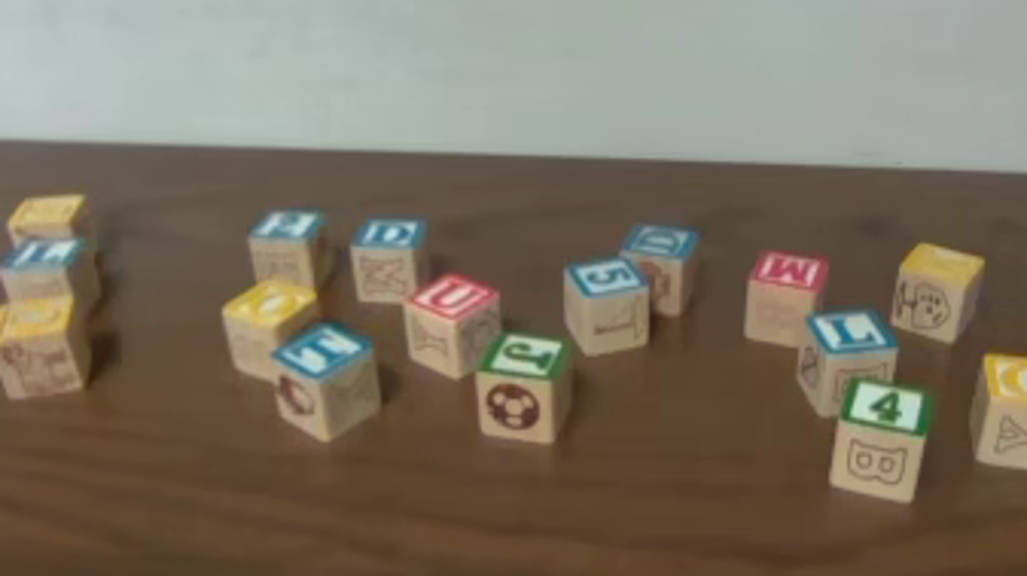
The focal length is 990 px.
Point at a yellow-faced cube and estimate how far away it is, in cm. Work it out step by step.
Pixel: (937, 284)
Edge pixels: (926, 333), (947, 251)
Size in the image = √((947 - 926)² + (333 - 251)²) = 85 px
True size ≈ 3.9 cm
Depth = focal length · true size / size in the image = 990 · 3.9 / 85 = 45.4 cm
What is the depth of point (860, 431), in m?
0.349
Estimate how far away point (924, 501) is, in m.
0.356
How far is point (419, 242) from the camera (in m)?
0.466
